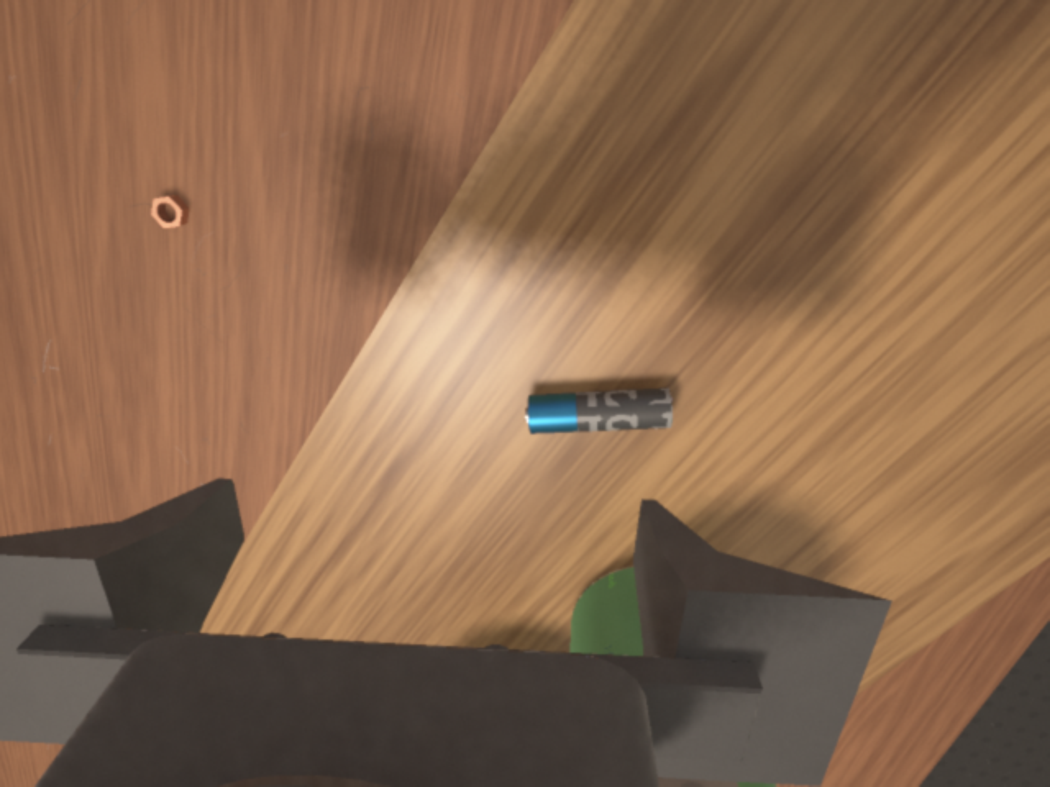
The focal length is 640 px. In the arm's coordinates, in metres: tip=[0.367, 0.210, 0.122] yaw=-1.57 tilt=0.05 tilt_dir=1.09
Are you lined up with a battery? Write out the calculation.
Battery: pixel (599, 410)
Going straight down, the gripper lands at: (489, 363)
Error right in the picture ≈ 0.040 m
Error up in the picture ≈ -0.010 m
Picture right, in the arm's axes = (cos(yaw), sin(yaw)) = (cos(-1.57), sin(-1.57)) = (0.001, -1.000)
Picture up, in the arm's axes = (-sin(yaw), cos(yaw)) = (1.000, 0.001)
Move = error right · picture right + error up · picture up = 0.040 · (0.001, -1.000) + (-0.010) · (1.000, 0.001) = (-0.010, -0.040) m
Goal = tip + move = (0.367, 0.210) + (-0.010, -0.040) = (0.357, 0.170) m
Distance to move = √((-0.010)² + (-0.040)²) = 0.041 m
Lined up (within 0.02 m)? 0.041 ≥ 0.02, so no
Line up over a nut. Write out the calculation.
Nut: pixel (164, 217)
Going straight down, the gripper lands at: (489, 363)
Error right in the picture ≈ -0.111 m
Error up in the picture ≈ 0.047 m
Picture right, in the arm's axes = (cos(yaw), sin(yaw)) = (cos(-1.57), sin(-1.57)) = (0.001, -1.000)
Picture up, in the arm's axes = (-sin(yaw), cos(yaw)) = (1.000, 0.001)
Move = error right · picture right + error up · picture up = -0.111 · (0.001, -1.000) + 0.047 · (1.000, 0.001) = (0.047, 0.111) m
Goal = tip + move = (0.367, 0.210) + (0.047, 0.111) = (0.414, 0.321) m
Distance to move = √(0.047² + 0.111²) = 0.121 m
Lined up before the move (within 0.02 m)? 0.121 ≥ 0.02, so no
